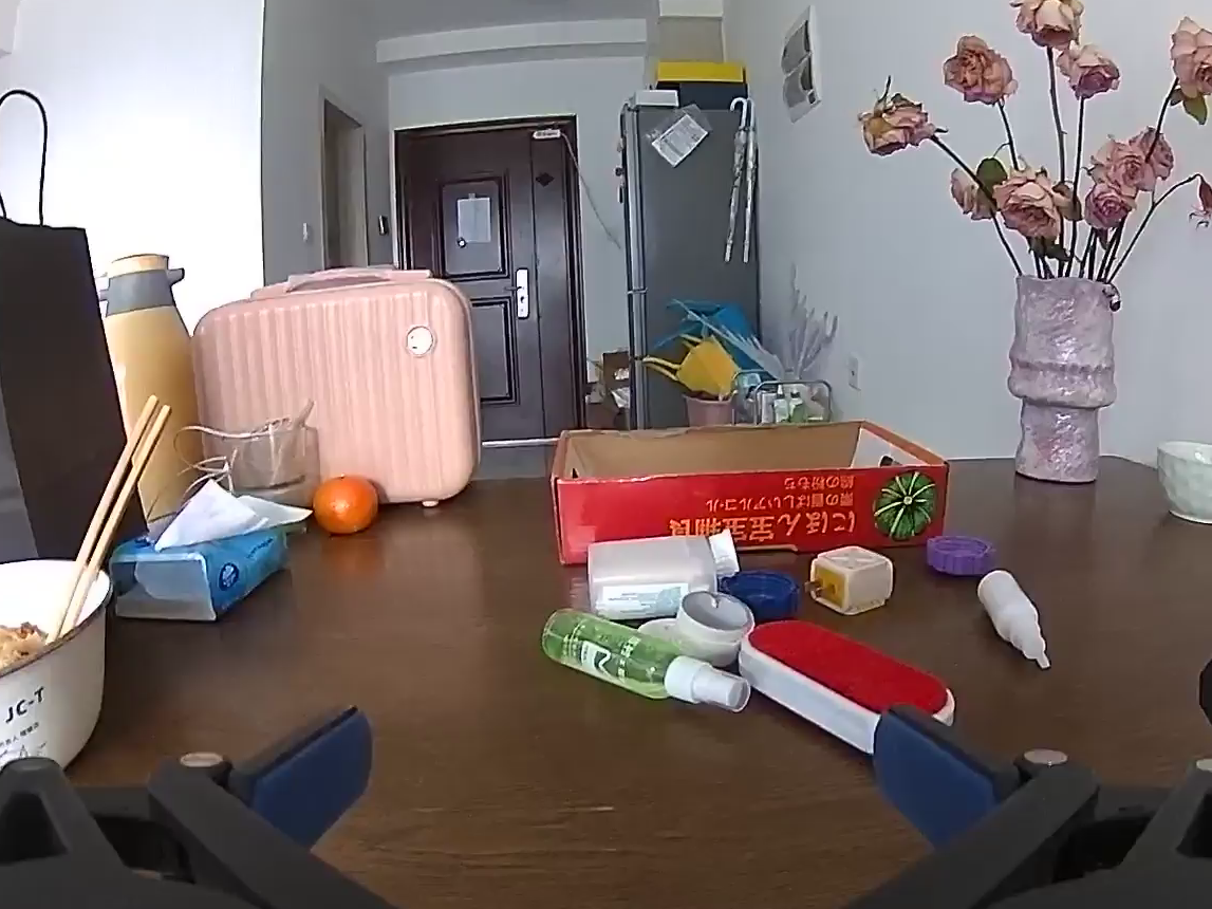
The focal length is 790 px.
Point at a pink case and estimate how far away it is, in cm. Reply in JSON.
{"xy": [367, 345], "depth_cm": 75.8}
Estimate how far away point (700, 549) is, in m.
0.539
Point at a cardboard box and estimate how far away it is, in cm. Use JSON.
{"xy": [801, 487], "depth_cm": 61.9}
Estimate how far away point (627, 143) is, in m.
3.101
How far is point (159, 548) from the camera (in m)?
0.522
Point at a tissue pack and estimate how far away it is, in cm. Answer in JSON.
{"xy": [197, 578], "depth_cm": 52.0}
